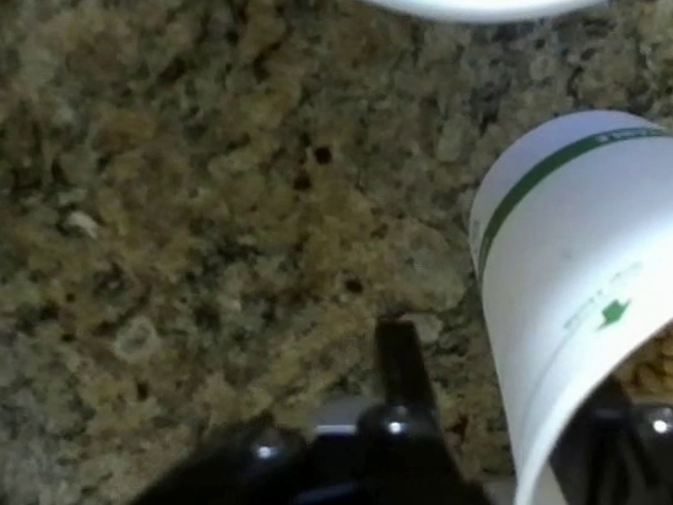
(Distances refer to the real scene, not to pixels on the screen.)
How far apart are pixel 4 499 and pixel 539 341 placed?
185 mm

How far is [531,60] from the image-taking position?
221mm

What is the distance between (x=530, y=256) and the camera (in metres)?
0.178

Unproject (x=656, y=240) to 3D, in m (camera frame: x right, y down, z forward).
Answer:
(0.052, -0.002, 0.149)

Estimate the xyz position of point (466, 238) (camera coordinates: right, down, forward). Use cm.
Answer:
(3.5, -0.4, 24.2)

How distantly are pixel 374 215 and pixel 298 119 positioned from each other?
0.107ft

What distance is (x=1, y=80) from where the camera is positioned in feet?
0.701

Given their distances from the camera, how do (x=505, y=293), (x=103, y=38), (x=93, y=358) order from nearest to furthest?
(x=505, y=293) < (x=103, y=38) < (x=93, y=358)

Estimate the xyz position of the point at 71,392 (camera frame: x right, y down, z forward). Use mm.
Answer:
(-75, 40, 253)

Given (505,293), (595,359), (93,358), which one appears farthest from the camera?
(93,358)

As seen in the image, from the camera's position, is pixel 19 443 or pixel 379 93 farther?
pixel 19 443

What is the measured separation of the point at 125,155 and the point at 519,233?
99 millimetres

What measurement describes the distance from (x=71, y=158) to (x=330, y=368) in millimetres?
91

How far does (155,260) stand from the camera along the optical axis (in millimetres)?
237

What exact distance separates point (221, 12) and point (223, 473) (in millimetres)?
130

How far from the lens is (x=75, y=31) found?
210 millimetres

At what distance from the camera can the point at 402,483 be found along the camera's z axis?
10.5cm

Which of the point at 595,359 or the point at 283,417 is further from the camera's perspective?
the point at 283,417

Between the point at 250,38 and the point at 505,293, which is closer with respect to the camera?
the point at 505,293

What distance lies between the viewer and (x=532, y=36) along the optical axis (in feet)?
0.717

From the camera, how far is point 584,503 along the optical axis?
0.484 ft

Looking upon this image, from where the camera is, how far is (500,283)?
190 millimetres

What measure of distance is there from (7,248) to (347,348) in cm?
9.5
